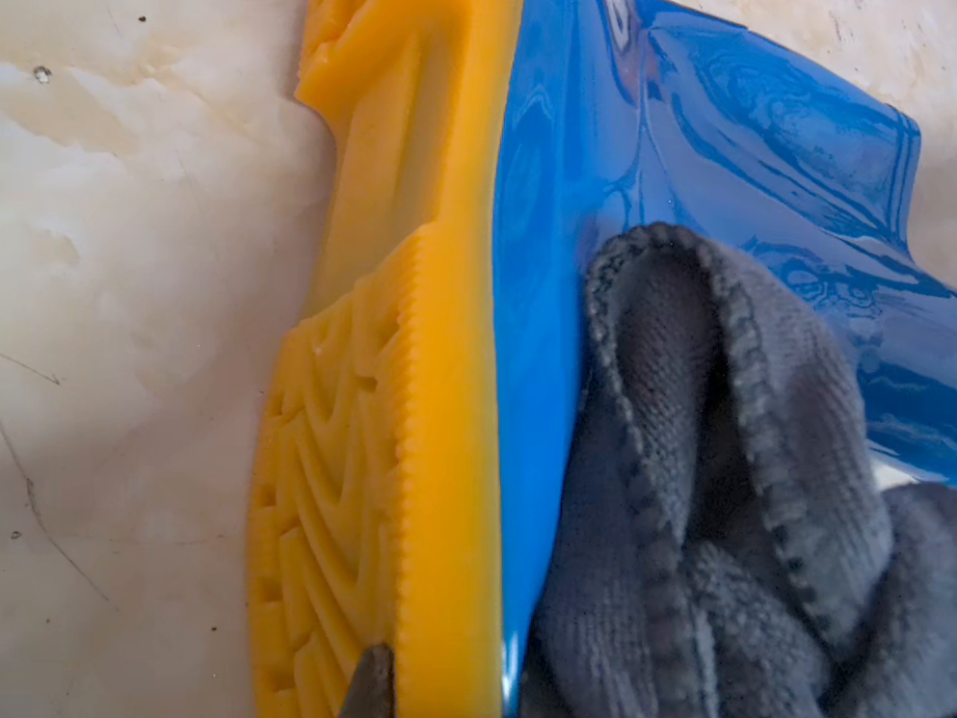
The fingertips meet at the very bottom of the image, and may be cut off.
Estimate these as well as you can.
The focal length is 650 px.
I need to point straight at the grey cloth @ column 776, row 617. How much left/right, how much up/down?
=> You'd go 0.044 meters to the right and 0.018 meters up.
